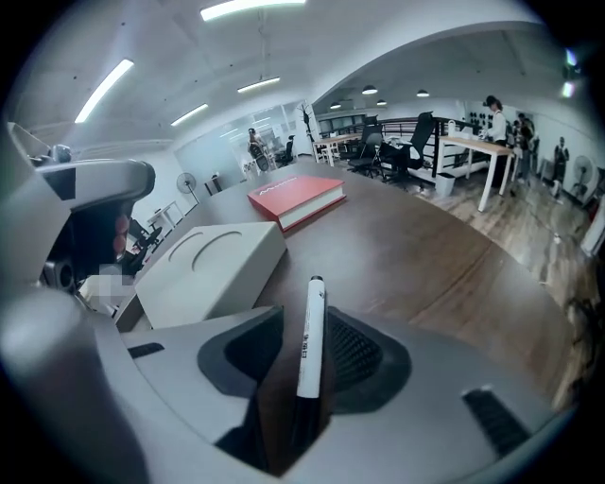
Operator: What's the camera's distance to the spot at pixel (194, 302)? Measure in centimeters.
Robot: Close to 10.9 cm.
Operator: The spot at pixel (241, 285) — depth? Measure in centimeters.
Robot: Around 13.1 cm.
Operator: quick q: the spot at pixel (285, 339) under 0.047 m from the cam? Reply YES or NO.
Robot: NO
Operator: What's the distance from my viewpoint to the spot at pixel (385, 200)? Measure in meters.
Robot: Depth: 0.254 m.
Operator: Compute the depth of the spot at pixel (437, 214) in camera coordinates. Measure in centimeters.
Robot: 18.7 cm from the camera.
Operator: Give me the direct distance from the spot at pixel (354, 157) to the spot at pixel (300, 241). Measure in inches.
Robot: It comes to 97.1 in.
